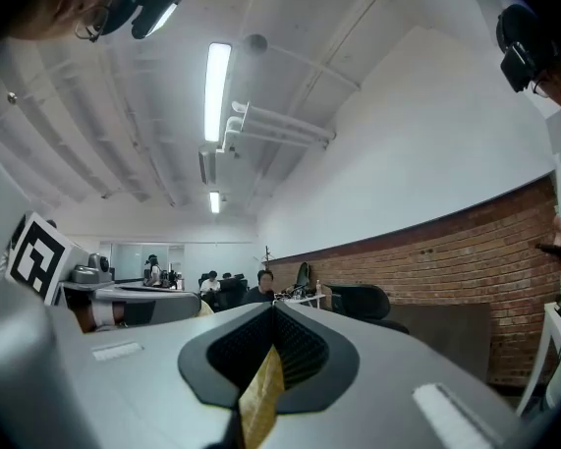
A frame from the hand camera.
depth excess of pixel [302, 233] over pixel [348, 190]: 0.9m.
lens-to-pixel [245, 160] distance: 2.1m.
direct distance pixel [348, 190]–pixel [245, 160]: 1.5m.
range pixel [347, 110] to pixel [405, 312]: 2.2m.
pixel [237, 200]/pixel [307, 219] farther from lens: Pixel [237, 200].
pixel [347, 110] depth estimate: 1.5m.
pixel [405, 312] z-depth: 0.9m.
